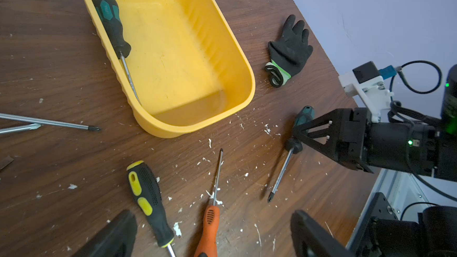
Query: Suppose a sheet of paper hides the photo's left half. Would most of the black-and-yellow screwdriver located at (145, 188) be hidden?
A. no
B. yes
Result: B
Query: If the small orange screwdriver located at (209, 219) should be pushed toward the teal screwdriver located at (103, 0), do the fingers go on its right or left side in the camera image?
A. left
B. right
Result: B
